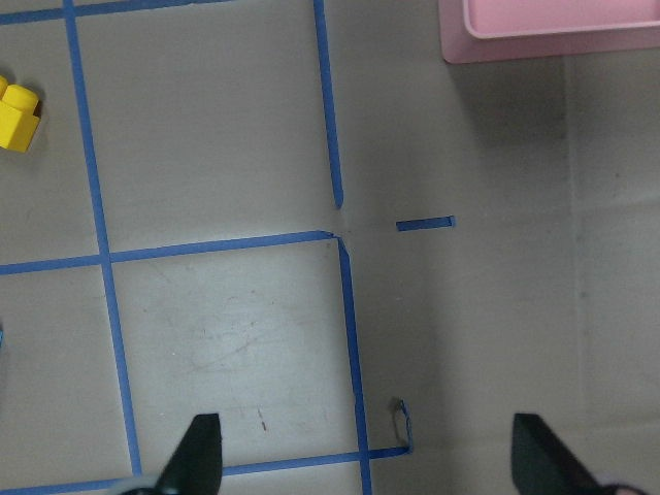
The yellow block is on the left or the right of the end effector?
left

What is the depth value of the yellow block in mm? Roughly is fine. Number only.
438

